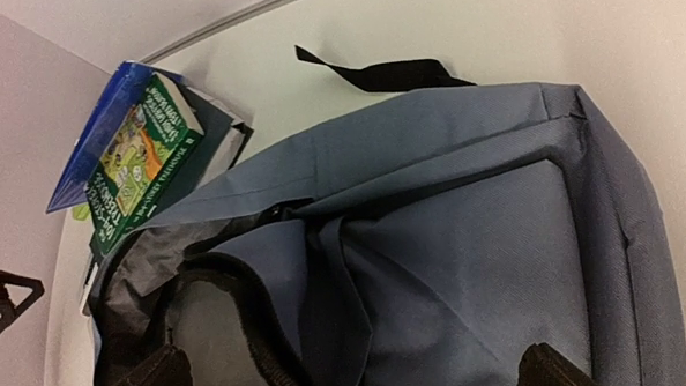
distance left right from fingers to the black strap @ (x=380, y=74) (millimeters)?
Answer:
15 millimeters right
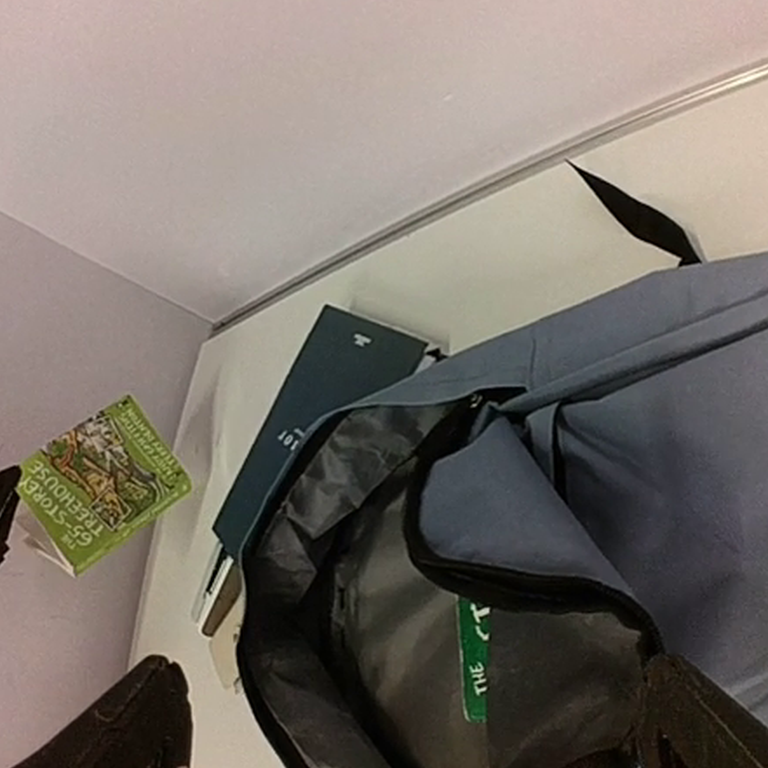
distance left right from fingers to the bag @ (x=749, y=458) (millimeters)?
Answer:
144 millimeters right
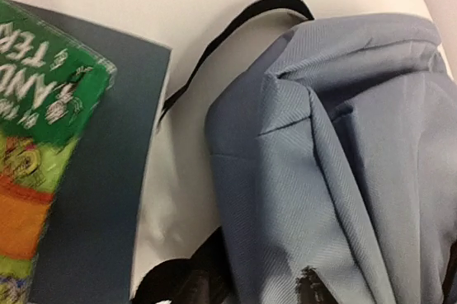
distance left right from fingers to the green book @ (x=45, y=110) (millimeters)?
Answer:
69 millimeters left
